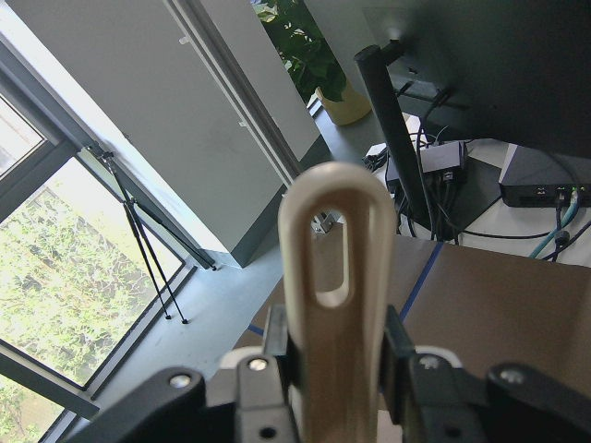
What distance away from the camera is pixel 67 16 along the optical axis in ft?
4.472

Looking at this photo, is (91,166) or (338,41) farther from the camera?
(91,166)

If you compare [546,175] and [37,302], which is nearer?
[546,175]

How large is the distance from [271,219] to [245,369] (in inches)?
80.23

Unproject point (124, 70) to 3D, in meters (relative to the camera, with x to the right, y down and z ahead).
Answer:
(-0.628, -0.529, 1.517)

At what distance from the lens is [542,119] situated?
1.752ft

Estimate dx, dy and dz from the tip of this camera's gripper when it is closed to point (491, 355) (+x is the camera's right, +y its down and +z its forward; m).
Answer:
(0.209, 0.119, 0.343)

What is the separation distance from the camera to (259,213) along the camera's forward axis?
6.819 ft

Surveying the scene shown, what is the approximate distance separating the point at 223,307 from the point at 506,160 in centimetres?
150.0

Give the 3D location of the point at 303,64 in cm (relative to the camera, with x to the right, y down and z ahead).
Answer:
(0.4, -82.5, 227.2)

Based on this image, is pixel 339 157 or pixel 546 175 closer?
pixel 546 175

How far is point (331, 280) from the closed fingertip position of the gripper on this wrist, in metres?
0.534

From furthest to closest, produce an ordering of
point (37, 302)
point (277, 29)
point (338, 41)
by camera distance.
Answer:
point (277, 29) → point (37, 302) → point (338, 41)

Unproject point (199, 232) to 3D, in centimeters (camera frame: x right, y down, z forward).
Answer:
(-46.8, 5.2, 197.0)

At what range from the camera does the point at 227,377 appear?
0.348ft

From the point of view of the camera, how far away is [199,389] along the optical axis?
0.105m

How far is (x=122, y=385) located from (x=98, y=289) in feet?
1.456

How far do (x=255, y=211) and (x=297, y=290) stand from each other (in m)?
1.946

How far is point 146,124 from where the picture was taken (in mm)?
1605

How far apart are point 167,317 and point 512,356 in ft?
6.080

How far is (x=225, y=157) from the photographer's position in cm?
188.7

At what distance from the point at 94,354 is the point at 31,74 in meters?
1.235

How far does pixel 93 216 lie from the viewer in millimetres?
1886

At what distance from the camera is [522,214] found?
696 mm

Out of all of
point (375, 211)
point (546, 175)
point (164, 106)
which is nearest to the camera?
point (375, 211)

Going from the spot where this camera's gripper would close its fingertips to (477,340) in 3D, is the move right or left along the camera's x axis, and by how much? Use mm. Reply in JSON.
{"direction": "right", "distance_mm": 201}

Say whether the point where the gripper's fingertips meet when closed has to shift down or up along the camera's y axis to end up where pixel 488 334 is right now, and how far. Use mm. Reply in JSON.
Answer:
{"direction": "down", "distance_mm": 99}
